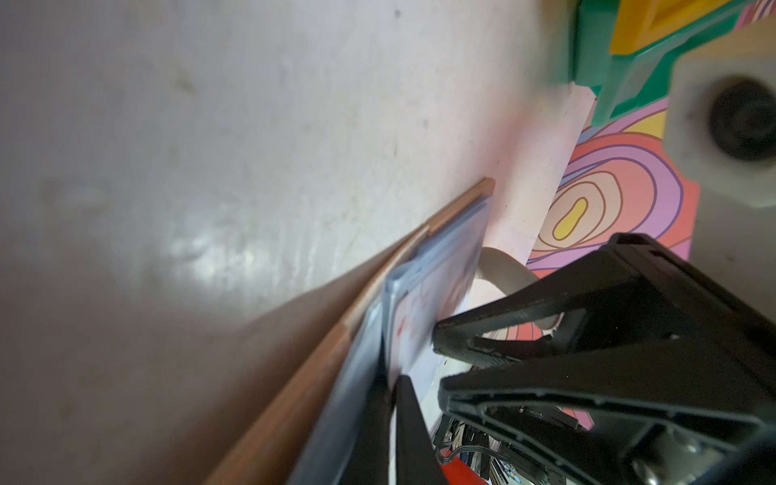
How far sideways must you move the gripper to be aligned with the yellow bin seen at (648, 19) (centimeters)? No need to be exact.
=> Laterally, the yellow bin seen at (648, 19) lies away from the gripper tips by 10 centimeters right.
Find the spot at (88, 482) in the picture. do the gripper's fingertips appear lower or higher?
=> The gripper's fingertips are higher in the picture.
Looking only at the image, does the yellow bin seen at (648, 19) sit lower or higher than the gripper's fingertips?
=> In the image, the yellow bin seen at (648, 19) appears higher than the gripper's fingertips.
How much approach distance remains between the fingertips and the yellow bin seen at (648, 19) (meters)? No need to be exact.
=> Counting only the direction the gripper points, the yellow bin seen at (648, 19) is ahead of the jaw tips by 0.06 meters.
